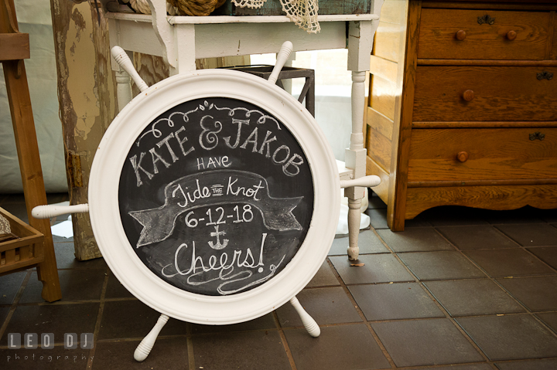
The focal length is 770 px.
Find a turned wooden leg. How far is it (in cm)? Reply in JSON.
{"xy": [355, 161], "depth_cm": 232.3}
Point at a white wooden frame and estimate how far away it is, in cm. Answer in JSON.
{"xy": [111, 211], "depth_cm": 179.2}
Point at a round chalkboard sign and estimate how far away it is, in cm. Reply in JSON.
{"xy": [214, 197], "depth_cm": 187.5}
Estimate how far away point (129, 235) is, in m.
1.820
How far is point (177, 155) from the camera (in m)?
1.835
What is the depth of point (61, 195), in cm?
299.2
